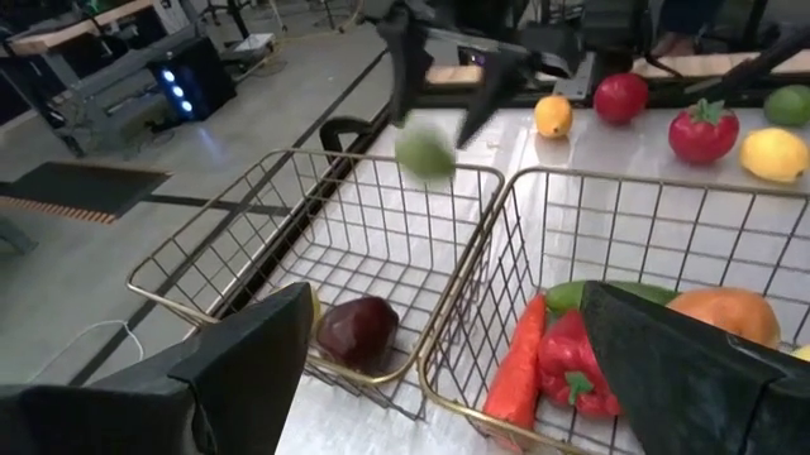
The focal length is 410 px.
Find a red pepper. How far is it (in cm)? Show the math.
Position in the image: (572, 379)
Edge pixels: (550, 327), (588, 417)
Size in pixels = √((588 - 550)² + (417 - 327)²) = 98 px
Physical size ≈ 7.0 cm
Depth = focal length · physical size / size in pixels = 410 · 7.0 / 98 = 29.3 cm
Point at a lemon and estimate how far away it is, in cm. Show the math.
Position in the image: (775, 156)
Edge pixels: (770, 180), (781, 129)
Size in pixels = √((781 - 770)² + (180 - 129)²) = 52 px
Physical size ≈ 5.5 cm
Depth = focal length · physical size / size in pixels = 410 · 5.5 / 52 = 43.4 cm
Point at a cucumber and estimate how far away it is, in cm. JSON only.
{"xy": [563, 296], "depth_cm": 36.6}
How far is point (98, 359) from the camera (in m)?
1.64
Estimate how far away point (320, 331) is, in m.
0.37
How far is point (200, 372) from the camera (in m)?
0.06
